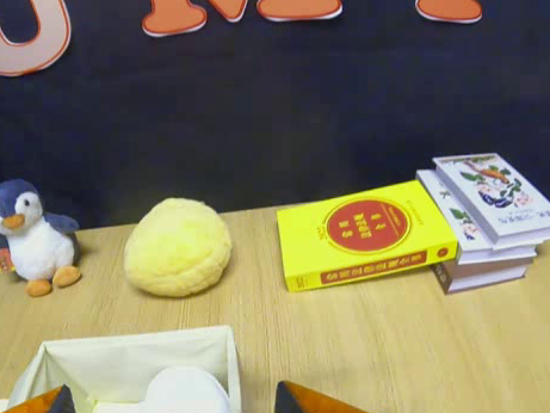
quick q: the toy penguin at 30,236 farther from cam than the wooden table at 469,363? yep
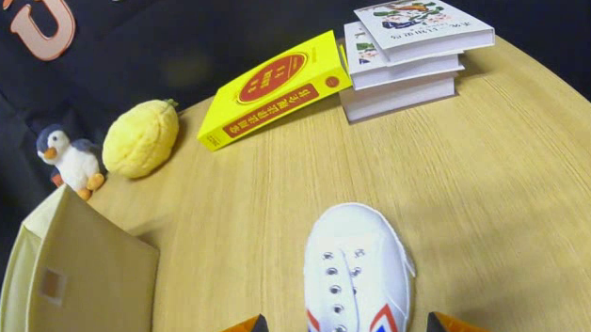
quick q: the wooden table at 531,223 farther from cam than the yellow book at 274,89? nope
